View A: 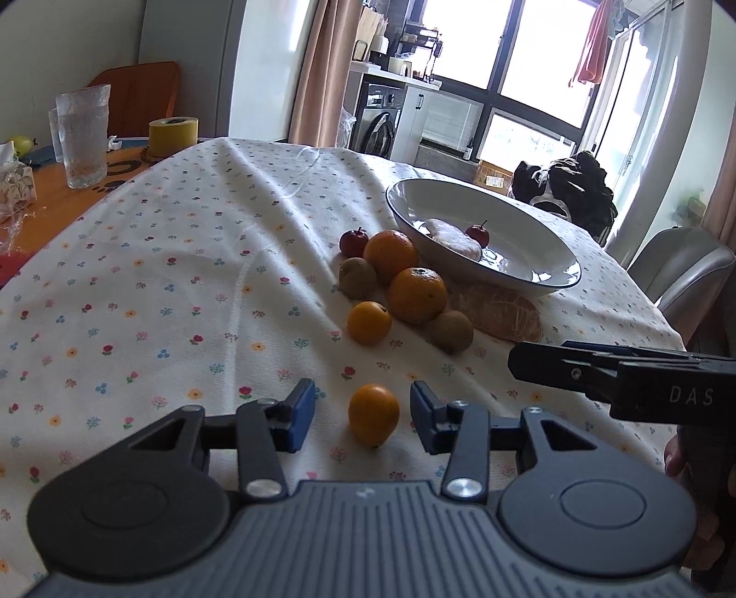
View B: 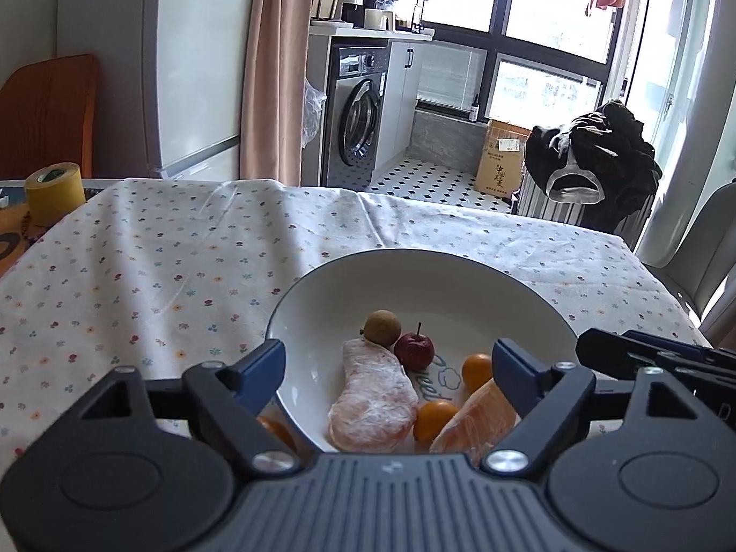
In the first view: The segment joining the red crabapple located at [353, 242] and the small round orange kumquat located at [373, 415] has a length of 15.9 centimeters.
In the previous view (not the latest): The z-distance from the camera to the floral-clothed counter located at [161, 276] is 20.7 centimeters.
